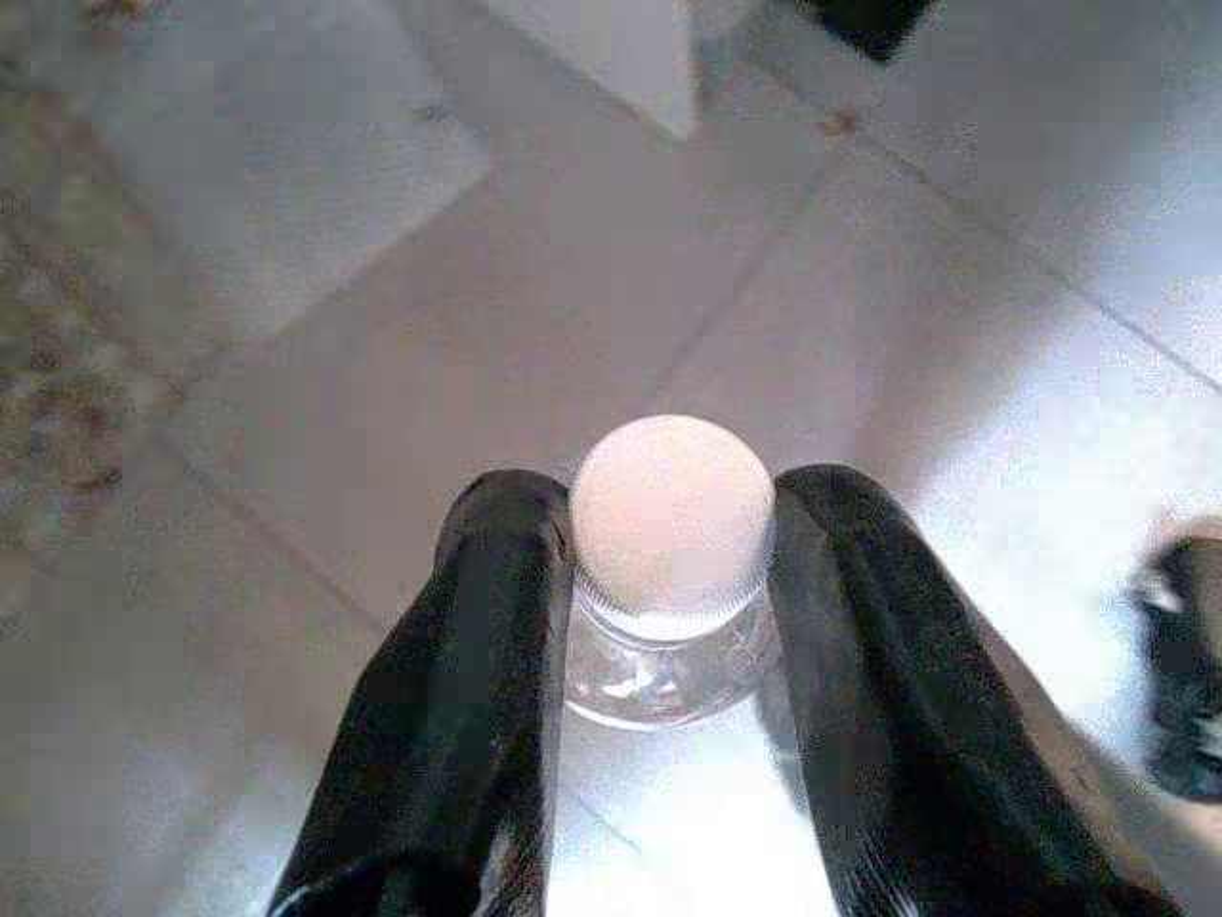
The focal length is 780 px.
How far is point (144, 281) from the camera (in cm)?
75.6
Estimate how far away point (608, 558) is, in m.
0.092
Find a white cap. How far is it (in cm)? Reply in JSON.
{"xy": [673, 497], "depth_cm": 9.5}
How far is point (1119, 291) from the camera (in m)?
0.602
